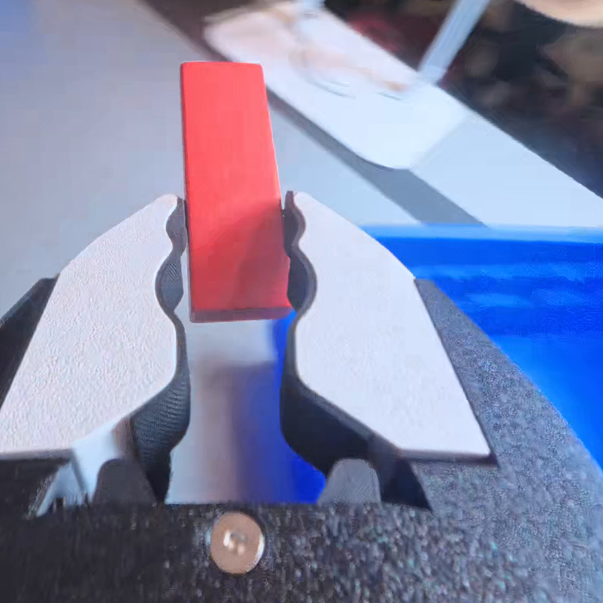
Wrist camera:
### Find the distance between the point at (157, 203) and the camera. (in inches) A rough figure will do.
~4 inches

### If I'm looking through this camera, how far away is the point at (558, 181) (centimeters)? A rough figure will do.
~45 centimeters

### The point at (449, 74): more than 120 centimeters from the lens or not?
yes

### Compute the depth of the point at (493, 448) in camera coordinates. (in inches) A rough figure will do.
~3 inches

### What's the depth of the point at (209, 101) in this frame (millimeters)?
~140 millimeters

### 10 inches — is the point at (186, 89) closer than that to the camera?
yes

